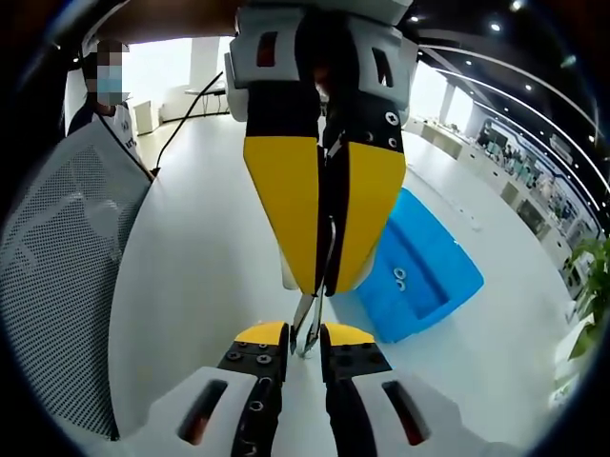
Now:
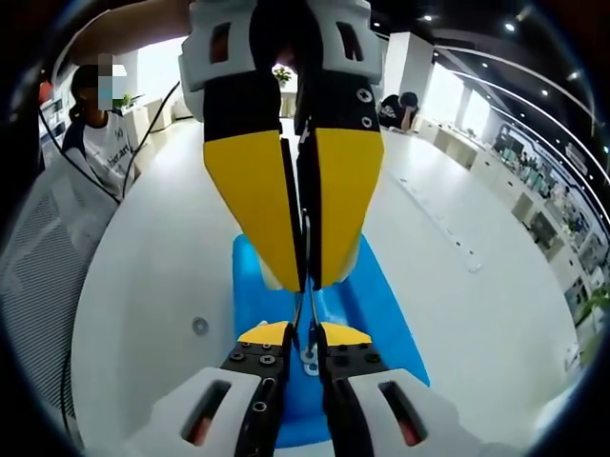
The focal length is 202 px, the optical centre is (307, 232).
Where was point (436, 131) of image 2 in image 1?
[421, 127]
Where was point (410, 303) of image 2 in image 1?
hidden
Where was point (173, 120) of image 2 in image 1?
[161, 123]
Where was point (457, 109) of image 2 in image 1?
[440, 106]
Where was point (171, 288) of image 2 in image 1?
[252, 242]
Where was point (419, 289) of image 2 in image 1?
hidden
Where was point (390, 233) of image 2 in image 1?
hidden
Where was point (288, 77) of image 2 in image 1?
hidden
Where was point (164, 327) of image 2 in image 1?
[255, 276]
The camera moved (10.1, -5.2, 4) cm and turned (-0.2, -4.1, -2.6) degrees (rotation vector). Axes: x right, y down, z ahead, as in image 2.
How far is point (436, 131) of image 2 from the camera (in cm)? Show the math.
Match in image 1: (421, 127)
Lens distortion: too large to triangulate
Estimated depth ≈ 221.4 cm
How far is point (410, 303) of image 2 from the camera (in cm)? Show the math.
Match in image 1: hidden, so can't triangulate
Estimated depth ≈ 19.9 cm
